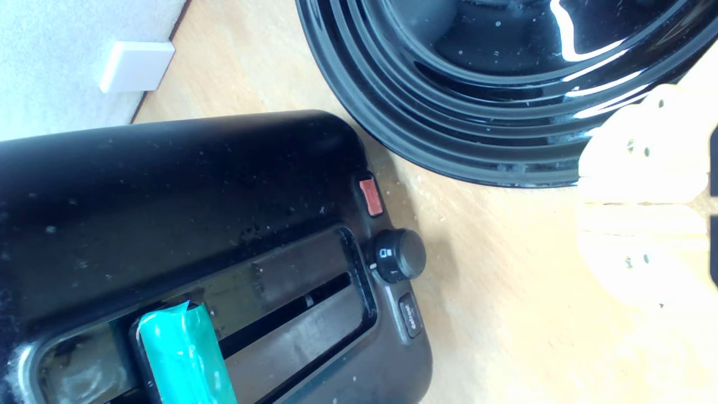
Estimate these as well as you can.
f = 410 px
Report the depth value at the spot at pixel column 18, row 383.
The spot at pixel column 18, row 383 sits about 122 millimetres away.
